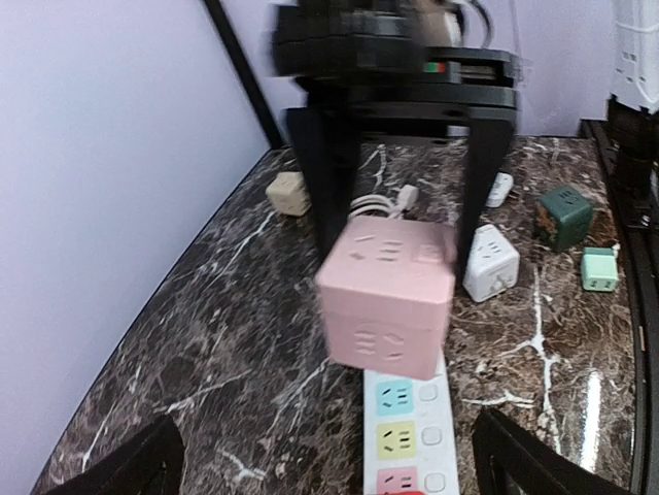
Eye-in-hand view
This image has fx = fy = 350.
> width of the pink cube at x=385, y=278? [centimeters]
5.8 centimeters.
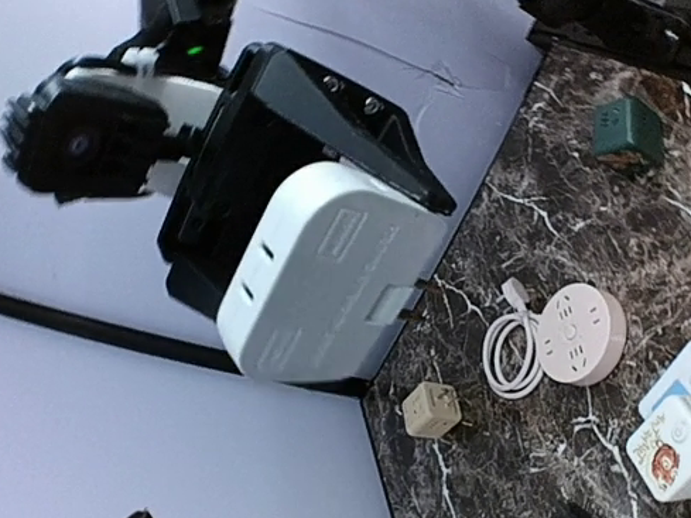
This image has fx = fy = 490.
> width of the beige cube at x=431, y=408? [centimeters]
7.6 centimeters.
